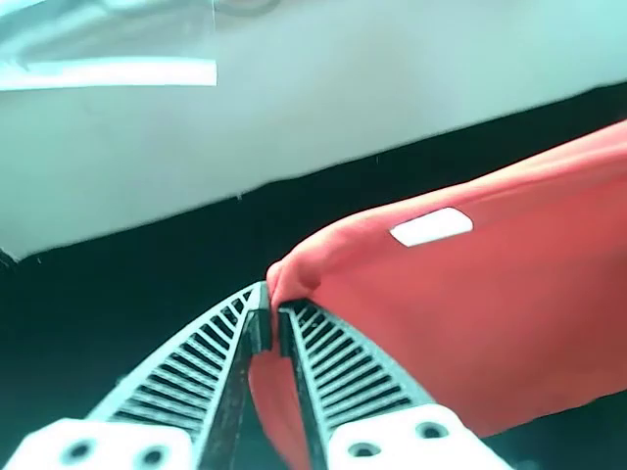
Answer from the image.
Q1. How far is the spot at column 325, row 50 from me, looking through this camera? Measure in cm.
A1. 45.6 cm

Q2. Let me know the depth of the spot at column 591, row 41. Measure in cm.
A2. 43.9 cm

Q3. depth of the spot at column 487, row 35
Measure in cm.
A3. 43.9 cm

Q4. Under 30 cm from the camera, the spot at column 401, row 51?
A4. no

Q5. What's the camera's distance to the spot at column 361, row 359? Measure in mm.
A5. 97 mm

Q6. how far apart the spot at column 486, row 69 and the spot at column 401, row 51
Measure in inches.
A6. 3.6 in

